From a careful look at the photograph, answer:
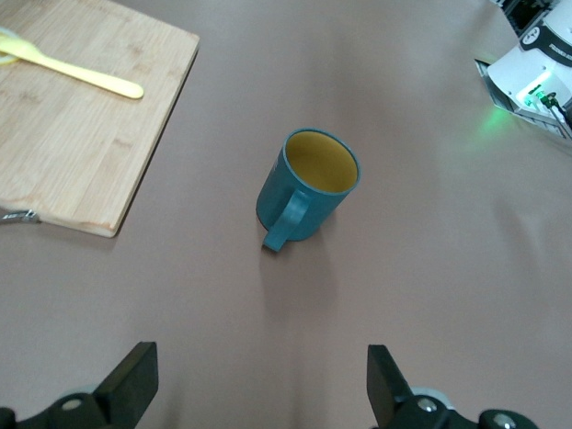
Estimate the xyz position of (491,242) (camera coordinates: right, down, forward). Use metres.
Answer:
(0.309, 0.042, 0.531)

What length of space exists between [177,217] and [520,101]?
85.6 centimetres

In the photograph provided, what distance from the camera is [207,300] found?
326mm

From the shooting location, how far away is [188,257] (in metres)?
0.341

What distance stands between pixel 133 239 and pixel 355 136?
0.358 m

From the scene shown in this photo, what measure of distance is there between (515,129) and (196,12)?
0.699m

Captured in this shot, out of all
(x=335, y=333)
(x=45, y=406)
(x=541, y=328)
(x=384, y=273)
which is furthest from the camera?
(x=541, y=328)

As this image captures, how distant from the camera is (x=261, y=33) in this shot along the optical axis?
0.603 metres

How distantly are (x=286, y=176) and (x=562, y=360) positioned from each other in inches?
17.17

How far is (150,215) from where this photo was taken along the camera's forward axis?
0.350 metres

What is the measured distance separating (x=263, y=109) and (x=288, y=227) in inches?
9.30

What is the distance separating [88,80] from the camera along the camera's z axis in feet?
1.264

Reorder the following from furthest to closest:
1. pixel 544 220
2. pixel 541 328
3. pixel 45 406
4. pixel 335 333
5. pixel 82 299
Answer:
pixel 544 220, pixel 541 328, pixel 335 333, pixel 82 299, pixel 45 406

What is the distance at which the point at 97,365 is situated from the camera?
0.268 metres

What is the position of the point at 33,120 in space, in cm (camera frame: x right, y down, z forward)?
(-24.2, -9.0, 33.8)

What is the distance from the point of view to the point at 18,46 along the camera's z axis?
369mm

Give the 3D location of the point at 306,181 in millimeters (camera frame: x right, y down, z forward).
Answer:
(23, -37, 400)

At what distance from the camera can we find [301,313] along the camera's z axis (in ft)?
1.160

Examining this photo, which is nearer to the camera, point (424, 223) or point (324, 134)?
point (324, 134)

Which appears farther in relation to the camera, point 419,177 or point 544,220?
point 544,220

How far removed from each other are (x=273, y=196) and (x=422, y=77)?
1.844 ft

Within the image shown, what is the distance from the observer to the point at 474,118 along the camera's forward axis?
73.6 centimetres
